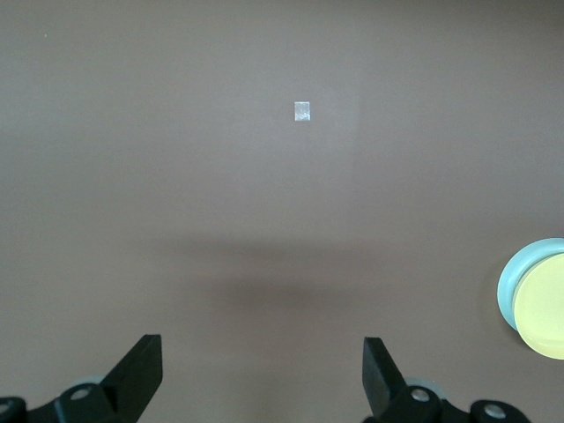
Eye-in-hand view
The depth of pixel x=457, y=404 is 61 centimetres.
The direct distance between pixel x=529, y=329 and pixel x=457, y=404 works out to 18 centimetres.
In camera coordinates, pixel x=407, y=181 has a depth of 56 centimetres.
